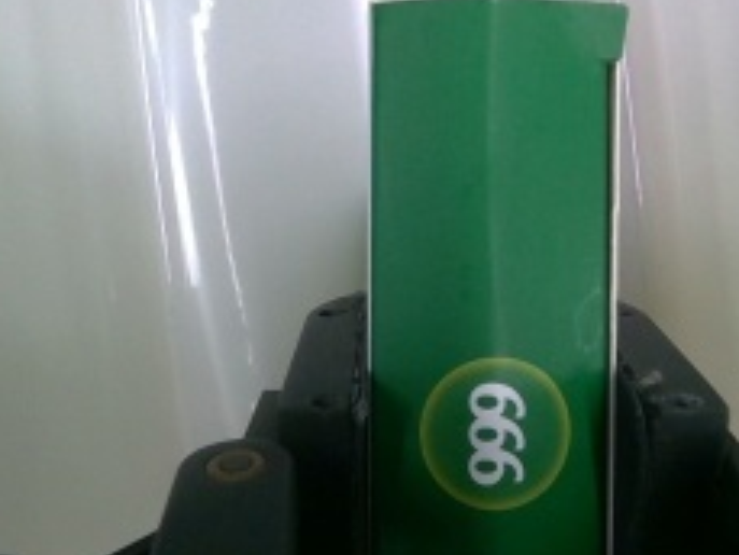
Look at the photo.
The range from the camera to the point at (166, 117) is 22 centimetres.
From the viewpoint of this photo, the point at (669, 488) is 7 centimetres away.
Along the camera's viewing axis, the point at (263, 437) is 8 centimetres out.
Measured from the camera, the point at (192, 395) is 22 centimetres away.
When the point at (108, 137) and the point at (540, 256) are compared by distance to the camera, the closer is the point at (540, 256).
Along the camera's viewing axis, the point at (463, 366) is 8 centimetres out.
